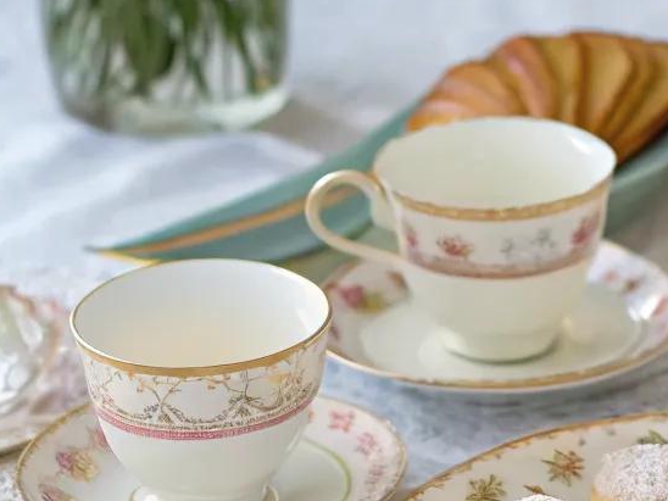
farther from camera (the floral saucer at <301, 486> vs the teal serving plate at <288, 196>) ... the teal serving plate
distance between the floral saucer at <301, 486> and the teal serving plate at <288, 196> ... 24.3 cm
